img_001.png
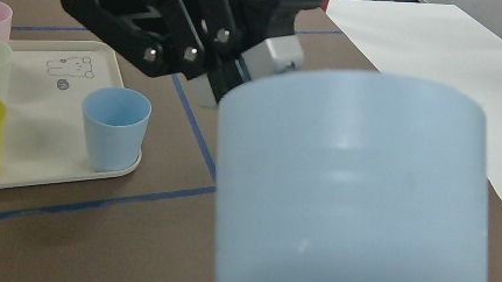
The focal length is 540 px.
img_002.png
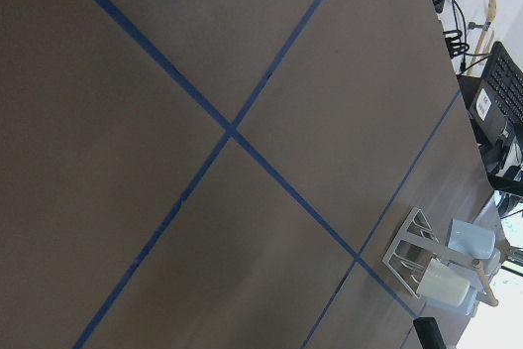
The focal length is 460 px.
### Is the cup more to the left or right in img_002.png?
Right.

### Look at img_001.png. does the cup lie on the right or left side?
Left.

